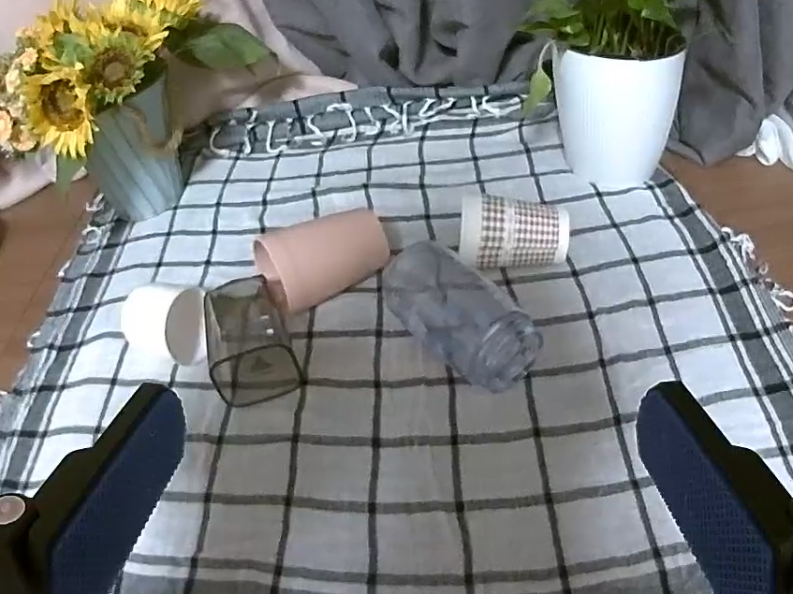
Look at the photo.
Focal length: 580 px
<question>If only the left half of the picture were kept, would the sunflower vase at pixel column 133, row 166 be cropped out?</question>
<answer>no</answer>
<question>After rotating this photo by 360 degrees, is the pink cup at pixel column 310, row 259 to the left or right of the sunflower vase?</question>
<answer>right</answer>
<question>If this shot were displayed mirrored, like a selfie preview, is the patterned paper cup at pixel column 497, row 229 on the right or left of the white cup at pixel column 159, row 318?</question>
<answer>left</answer>
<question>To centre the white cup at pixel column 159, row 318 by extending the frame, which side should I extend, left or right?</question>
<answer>left</answer>
